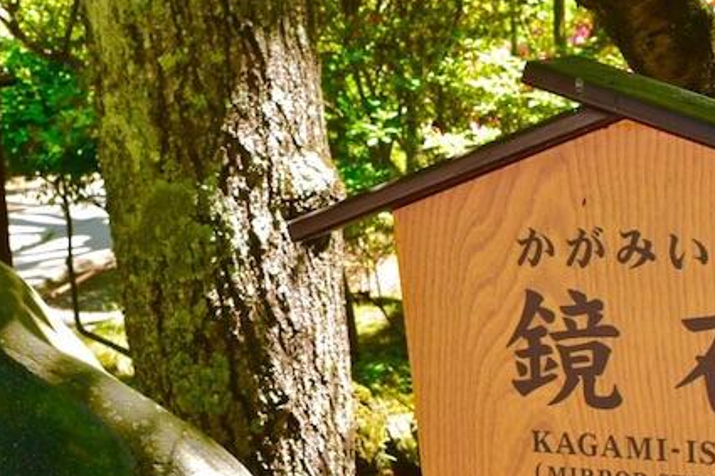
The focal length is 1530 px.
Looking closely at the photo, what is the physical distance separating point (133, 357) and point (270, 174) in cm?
70

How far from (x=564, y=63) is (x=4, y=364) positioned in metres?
1.40

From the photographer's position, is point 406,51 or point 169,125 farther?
point 406,51

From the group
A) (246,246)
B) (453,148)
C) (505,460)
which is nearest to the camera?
(505,460)

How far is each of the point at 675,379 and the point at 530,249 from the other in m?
0.31

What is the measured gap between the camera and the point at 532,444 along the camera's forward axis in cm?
255

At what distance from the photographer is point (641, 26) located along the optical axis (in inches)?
152

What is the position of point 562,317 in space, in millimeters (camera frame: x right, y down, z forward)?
(324, 127, 2484)

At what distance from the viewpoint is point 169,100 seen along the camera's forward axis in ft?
14.5

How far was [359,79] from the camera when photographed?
8.11 m

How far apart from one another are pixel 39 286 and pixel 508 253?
33.6ft

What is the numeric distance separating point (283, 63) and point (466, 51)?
407cm

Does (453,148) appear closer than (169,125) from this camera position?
No

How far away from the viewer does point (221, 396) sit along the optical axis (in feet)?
14.6

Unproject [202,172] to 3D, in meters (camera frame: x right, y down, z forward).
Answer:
(-0.44, -0.19, 4.39)

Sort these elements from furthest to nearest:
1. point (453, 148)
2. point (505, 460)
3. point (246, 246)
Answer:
point (453, 148) → point (246, 246) → point (505, 460)

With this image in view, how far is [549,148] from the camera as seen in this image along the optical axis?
2.49m

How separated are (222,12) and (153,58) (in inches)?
9.2

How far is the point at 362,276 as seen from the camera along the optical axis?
11.1m

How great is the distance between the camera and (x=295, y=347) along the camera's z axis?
14.7ft

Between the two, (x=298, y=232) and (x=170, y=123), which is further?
(x=170, y=123)

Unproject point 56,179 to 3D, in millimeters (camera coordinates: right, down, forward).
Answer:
(-1538, -306, 7770)

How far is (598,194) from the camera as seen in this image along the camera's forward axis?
2.47 metres
